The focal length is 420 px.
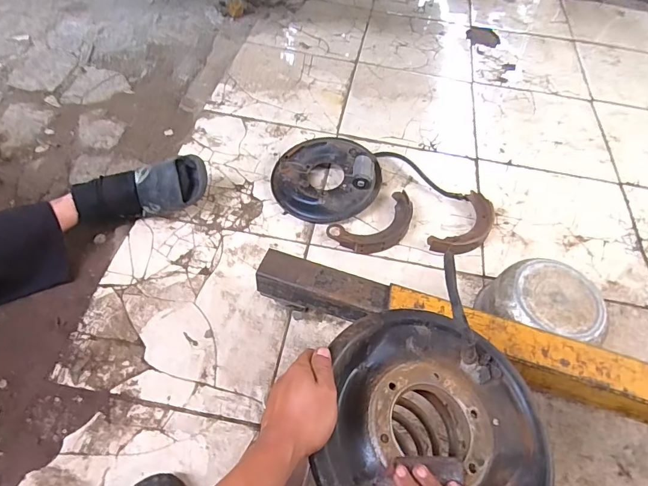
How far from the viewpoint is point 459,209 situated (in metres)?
1.059

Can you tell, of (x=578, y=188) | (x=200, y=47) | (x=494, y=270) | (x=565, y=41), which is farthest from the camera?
(x=565, y=41)

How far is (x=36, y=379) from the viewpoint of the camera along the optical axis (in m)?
0.758

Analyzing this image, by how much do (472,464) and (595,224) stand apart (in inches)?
33.94

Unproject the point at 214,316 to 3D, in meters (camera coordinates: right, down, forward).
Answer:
(-0.221, 0.148, 0.853)

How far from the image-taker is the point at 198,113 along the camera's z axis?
1211 mm

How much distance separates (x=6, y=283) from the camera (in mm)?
818

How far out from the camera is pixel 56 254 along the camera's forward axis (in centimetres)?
86.2

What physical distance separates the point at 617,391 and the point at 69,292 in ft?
3.288

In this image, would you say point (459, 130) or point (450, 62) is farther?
point (450, 62)

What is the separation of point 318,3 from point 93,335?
56.79 inches

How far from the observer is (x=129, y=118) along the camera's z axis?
1178 millimetres

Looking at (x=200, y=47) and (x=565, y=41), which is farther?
(x=565, y=41)

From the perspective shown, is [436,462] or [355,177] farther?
[355,177]

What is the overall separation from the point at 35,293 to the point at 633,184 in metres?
1.503

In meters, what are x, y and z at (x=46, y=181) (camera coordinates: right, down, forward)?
(-0.667, -0.148, 1.019)

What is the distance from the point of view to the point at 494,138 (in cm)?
123.5

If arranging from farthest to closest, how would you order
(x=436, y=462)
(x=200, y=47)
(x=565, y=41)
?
1. (x=565, y=41)
2. (x=200, y=47)
3. (x=436, y=462)

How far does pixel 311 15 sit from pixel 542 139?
949 millimetres

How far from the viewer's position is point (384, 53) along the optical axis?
1.458 m

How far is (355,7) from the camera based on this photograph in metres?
1.637

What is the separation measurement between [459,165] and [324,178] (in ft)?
1.268

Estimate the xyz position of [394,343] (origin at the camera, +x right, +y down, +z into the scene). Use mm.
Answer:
(86, 122, 511)
